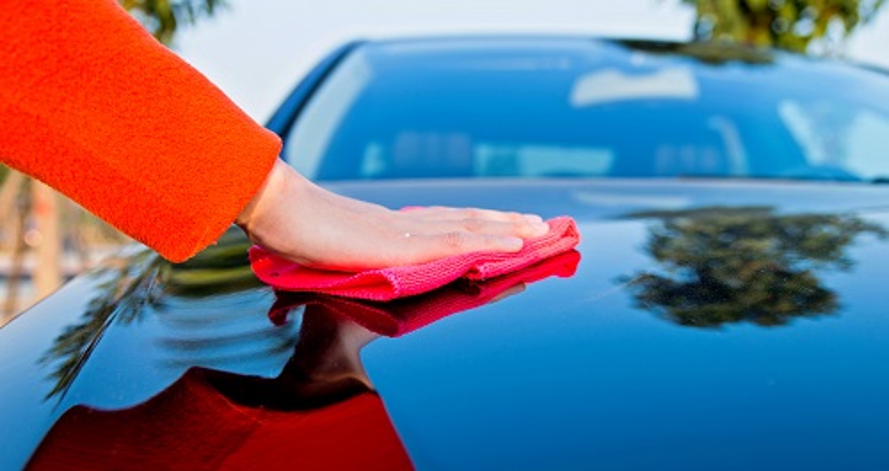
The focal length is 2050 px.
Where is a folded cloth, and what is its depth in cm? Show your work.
Position in the image: (413, 274)
Endpoints: (264, 281), (576, 242)
Apparent size = sqrt((576 - 264)^2 + (281 - 242)^2) = 314 px
Real size: about 18.5 cm
Distance = focal length * real size / apparent size = 2050 * 18.5 / 314 = 120.8 cm
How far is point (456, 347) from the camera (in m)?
1.08
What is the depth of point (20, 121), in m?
1.06
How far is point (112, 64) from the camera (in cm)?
109.8
